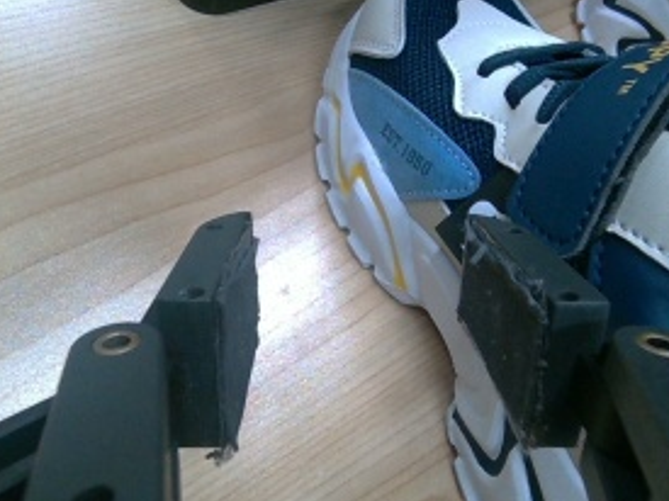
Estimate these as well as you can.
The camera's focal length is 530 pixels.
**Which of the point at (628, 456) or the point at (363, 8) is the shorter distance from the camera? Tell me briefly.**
The point at (628, 456), it seems.

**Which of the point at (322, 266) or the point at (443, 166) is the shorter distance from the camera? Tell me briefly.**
The point at (443, 166), it seems.

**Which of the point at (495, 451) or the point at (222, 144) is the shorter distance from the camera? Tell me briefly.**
The point at (495, 451), it seems.

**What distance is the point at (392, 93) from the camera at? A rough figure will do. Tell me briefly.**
Around 6 inches.

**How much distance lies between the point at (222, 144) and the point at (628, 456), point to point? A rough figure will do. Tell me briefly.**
Looks like 6 inches.

